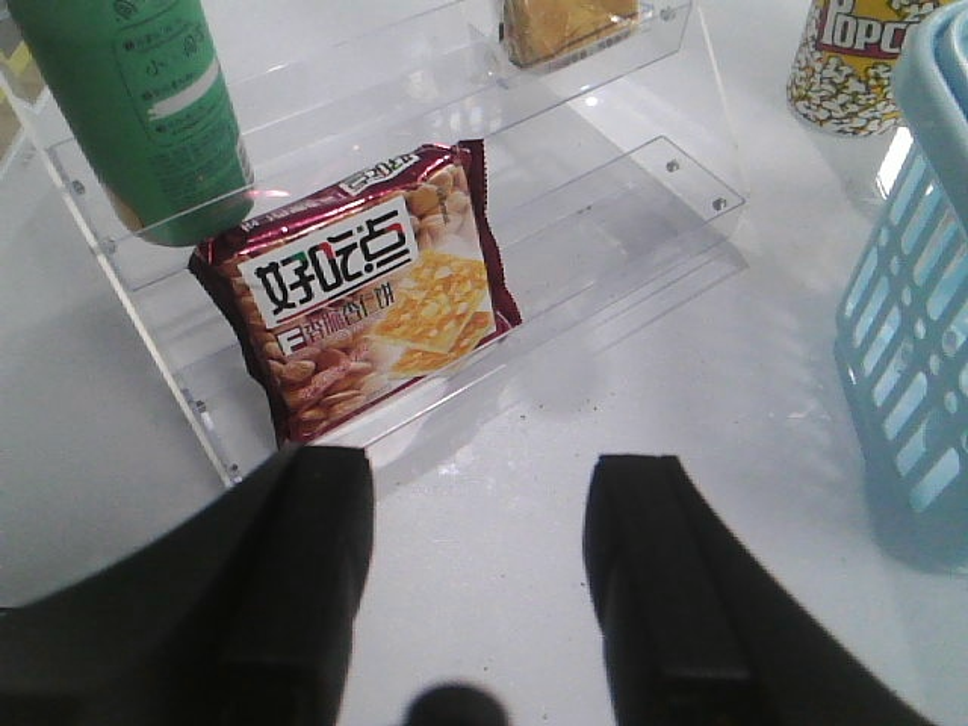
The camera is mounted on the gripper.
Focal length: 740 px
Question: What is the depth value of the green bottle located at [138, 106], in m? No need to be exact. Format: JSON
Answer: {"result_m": 0.29}

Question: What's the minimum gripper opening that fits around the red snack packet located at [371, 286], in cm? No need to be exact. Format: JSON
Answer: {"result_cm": 14}

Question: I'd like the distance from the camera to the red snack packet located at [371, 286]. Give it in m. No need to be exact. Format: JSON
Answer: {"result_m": 0.35}

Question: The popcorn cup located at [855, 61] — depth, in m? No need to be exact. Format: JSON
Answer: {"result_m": 0.51}

